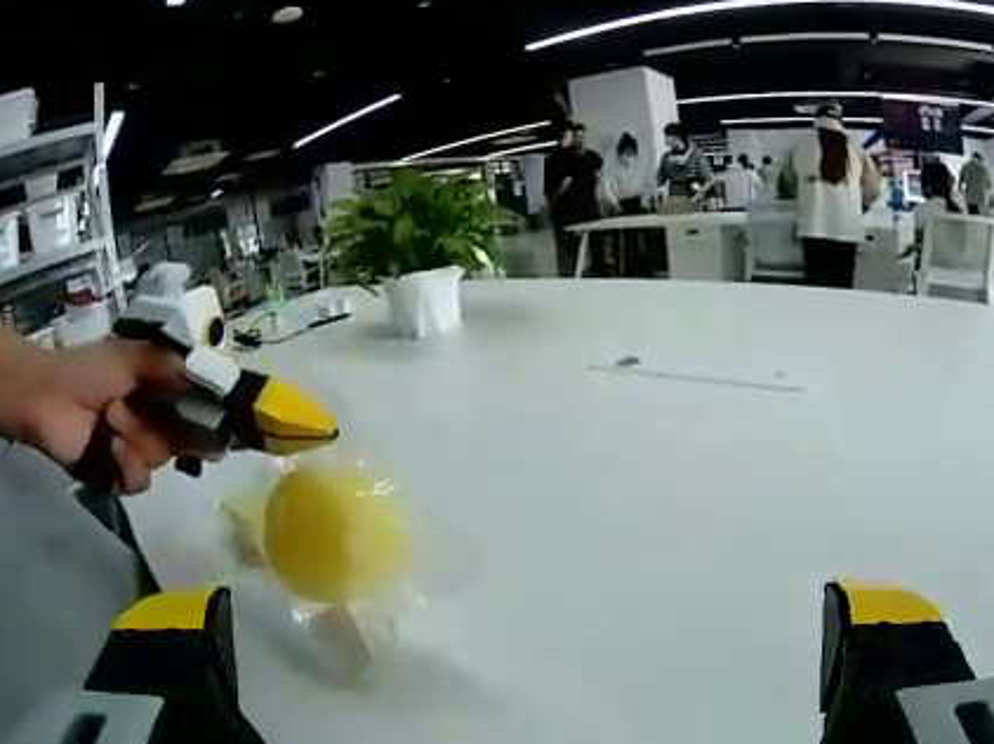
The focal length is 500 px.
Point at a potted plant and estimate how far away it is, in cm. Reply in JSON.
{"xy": [408, 236], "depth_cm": 82.7}
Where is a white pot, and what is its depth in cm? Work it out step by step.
Position in the image: (422, 300)
Edge pixels: (391, 311), (458, 297)
Size in the image = √((458 − 391)² + (311 − 297)²) = 68 px
Actual size ≈ 13.3 cm
Depth = focal length × actual size ÷ size in the image = 500 × 13.3 ÷ 68 = 97.8 cm
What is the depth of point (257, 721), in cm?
19.9
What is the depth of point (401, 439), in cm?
53.8
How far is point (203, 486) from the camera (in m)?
0.469
